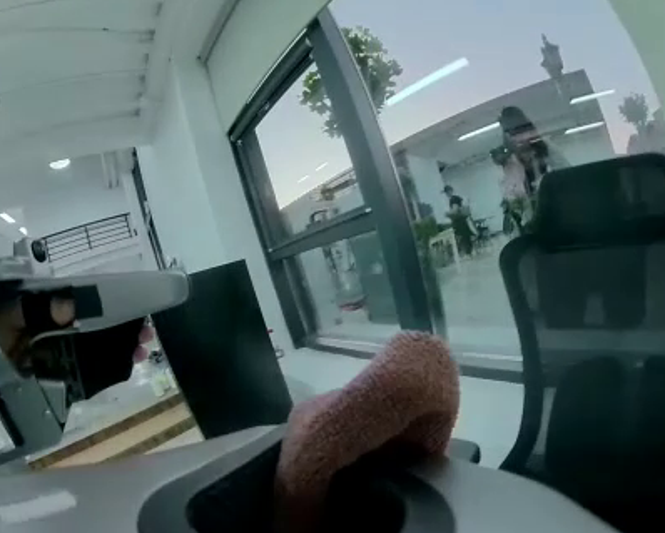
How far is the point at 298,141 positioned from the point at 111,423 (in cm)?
251.6

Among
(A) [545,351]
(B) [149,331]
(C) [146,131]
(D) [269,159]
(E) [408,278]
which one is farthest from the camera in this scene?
(C) [146,131]

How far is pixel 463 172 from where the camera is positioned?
2.573 ft

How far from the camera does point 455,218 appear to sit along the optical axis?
0.857 m

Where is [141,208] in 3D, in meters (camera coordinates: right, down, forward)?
(-4.712, -1.602, 5.331)

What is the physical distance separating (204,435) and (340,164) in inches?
48.53

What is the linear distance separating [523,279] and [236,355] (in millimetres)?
934

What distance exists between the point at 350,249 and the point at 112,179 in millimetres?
7559

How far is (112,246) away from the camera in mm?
5262

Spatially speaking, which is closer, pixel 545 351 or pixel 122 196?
pixel 545 351

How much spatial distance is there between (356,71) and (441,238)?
748 millimetres

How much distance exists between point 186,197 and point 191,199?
0.411 feet

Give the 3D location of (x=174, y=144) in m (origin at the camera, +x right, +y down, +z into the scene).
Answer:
(-1.166, -0.961, 1.649)

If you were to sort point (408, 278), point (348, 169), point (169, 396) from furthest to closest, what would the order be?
1. point (169, 396)
2. point (348, 169)
3. point (408, 278)

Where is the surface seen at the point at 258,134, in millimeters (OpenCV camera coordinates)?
(-439, -818, 1448)

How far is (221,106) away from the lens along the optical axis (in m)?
1.465

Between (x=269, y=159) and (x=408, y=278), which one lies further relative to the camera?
(x=269, y=159)

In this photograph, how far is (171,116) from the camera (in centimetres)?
156.6

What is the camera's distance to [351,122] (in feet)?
3.034

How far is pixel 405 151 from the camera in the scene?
0.912 meters

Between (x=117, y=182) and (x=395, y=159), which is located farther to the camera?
(x=117, y=182)

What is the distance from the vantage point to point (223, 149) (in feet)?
5.017

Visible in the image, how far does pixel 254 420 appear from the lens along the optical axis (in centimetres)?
87.6
